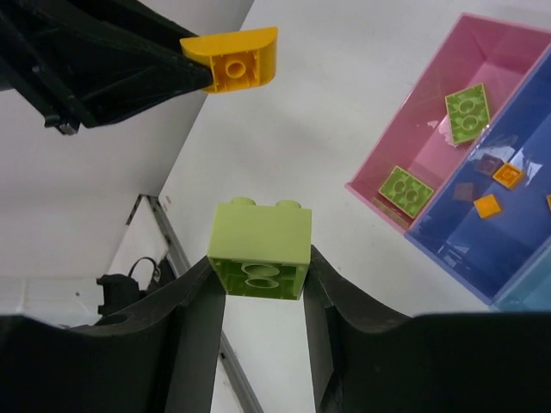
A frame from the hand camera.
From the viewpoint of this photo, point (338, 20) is 45.4 cm away.
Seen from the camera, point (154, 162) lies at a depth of 80.1 cm.
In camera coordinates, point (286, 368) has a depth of 41.9 cm.
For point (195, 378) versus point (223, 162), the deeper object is point (223, 162).
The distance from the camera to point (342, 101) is 42.7 cm.
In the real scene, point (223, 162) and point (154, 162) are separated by 28.6 cm, point to point.
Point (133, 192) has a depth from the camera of 81.5 cm.
